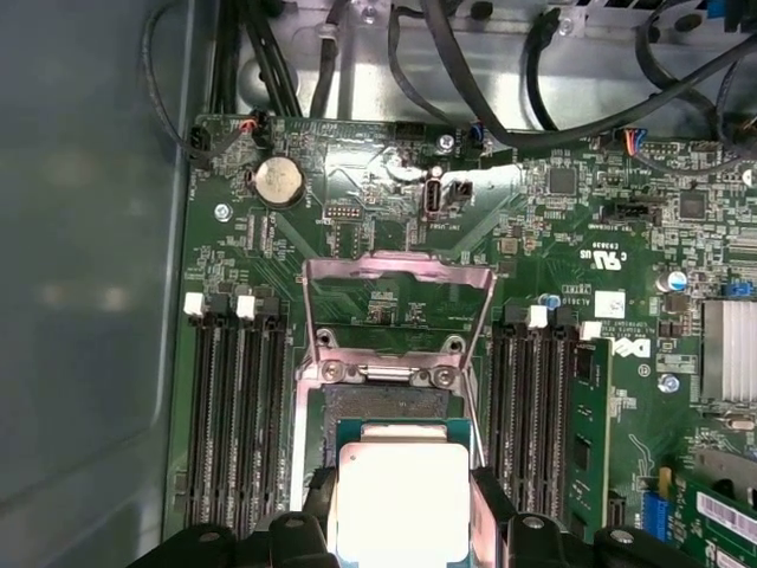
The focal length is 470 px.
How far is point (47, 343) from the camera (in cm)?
12.4
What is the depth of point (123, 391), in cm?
16.4
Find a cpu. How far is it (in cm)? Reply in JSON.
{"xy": [403, 504], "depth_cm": 15.0}
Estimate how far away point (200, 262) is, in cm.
20.1
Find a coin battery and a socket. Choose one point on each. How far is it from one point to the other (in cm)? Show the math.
Coin battery: pixel (278, 180), depth ≈ 19.7 cm
Socket: pixel (380, 404), depth ≈ 19.5 cm
Difference in the image plane ≈ 10.3 cm
Depth difference = 19.7 - 19.5 = 0.2 cm
Straight-line distance = √(difference in the image plane² + depth difference²) = √(10.3² + 0.2²) = 10.3 cm
